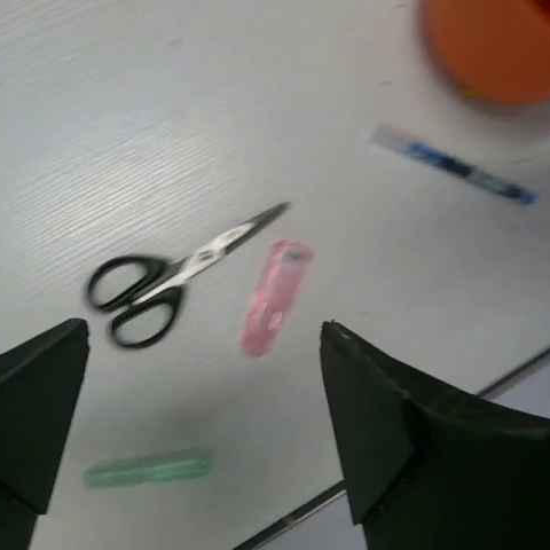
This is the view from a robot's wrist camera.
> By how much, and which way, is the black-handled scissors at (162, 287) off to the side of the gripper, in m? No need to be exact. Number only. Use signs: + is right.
-0.03
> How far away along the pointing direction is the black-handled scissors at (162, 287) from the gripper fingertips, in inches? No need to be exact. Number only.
4
